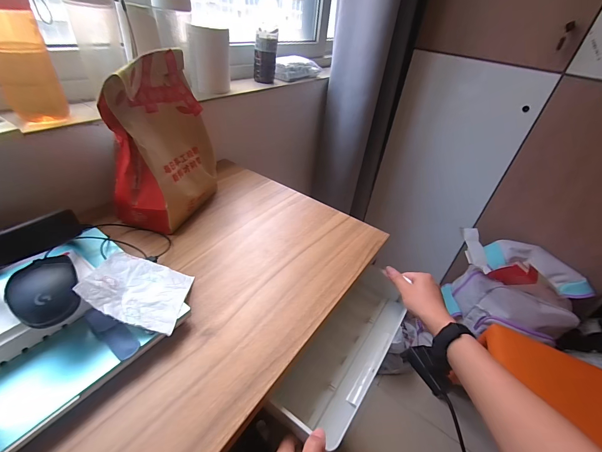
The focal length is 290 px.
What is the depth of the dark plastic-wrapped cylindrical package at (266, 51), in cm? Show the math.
Opposite edges: (268, 26), (262, 83)
Real size: about 16.2 cm
Size in pixels = sqrt((268 - 262)^2 + (83 - 26)^2) = 57 px
Distance from the camera = focal length * real size / size in pixels = 290 * 16.2 / 57 = 82.4 cm
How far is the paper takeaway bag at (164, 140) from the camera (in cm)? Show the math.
Opposite edges: (142, 55), (173, 231)
Real size: about 32.0 cm
Size in pixels = sqrt((173 - 142)^2 + (231 - 55)^2) = 179 px
Distance from the camera = focal length * real size / size in pixels = 290 * 32.0 / 179 = 51.8 cm
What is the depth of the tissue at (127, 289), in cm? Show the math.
Opposite edges: (80, 279), (183, 314)
Real size: about 14.3 cm
Size in pixels = sqrt((183 - 80)^2 + (314 - 279)^2) = 109 px
Distance from the camera = focal length * real size / size in pixels = 290 * 14.3 / 109 = 38.0 cm
